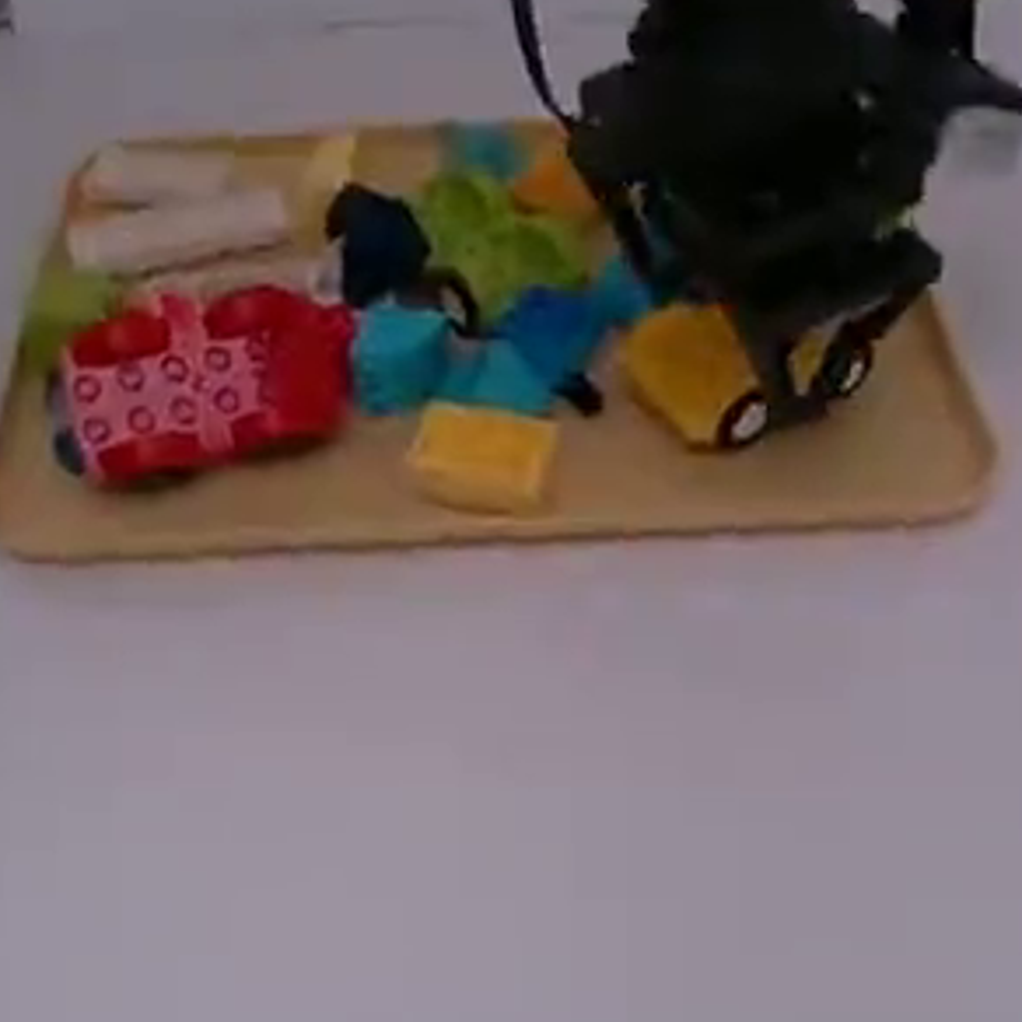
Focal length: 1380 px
Input: I'm curious how wide the block near column 477, row 460 is. I need it in m. Format: JSON
Output: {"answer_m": 0.050}
